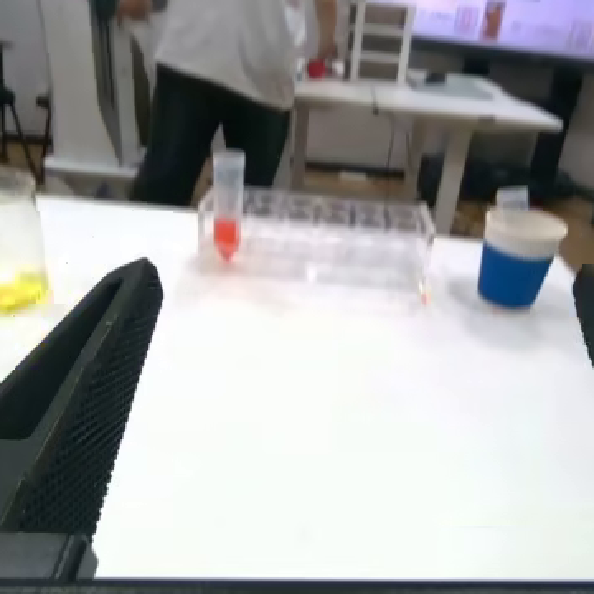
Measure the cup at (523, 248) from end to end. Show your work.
Actual size ≈ 9.9 cm
Edge pixels: (516, 306), (528, 211)
Size in pixels = √((528 - 516)² + (306 - 211)²) = 96 px
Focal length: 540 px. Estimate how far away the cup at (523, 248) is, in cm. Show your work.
Distance = focal length · actual size / size in pixels = 540 · 9.9 / 96 = 55.7 cm
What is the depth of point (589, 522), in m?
0.33
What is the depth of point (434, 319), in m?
0.53
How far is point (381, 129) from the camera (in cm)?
349.8
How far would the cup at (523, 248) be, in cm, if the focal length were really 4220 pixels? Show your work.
Distance = focal length · actual size / size in pixels = 4220 · 9.9 / 96 = 435.2 cm
